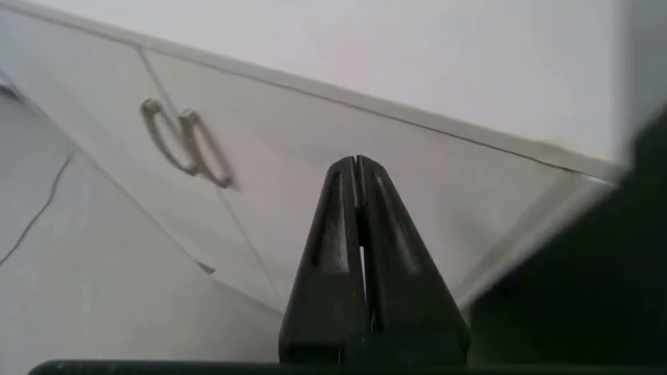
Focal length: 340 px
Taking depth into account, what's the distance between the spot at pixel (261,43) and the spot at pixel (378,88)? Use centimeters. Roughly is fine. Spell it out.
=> ten centimetres
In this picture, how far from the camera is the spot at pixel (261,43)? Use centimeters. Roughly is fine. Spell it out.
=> twenty-six centimetres
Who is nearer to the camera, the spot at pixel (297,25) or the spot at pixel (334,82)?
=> the spot at pixel (334,82)
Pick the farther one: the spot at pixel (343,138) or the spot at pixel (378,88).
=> the spot at pixel (343,138)
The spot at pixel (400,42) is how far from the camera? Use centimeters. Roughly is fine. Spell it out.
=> twenty-five centimetres
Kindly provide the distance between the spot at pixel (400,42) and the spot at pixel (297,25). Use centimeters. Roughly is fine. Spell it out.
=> eight centimetres
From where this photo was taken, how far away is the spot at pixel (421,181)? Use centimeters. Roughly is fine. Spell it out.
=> twenty-six centimetres
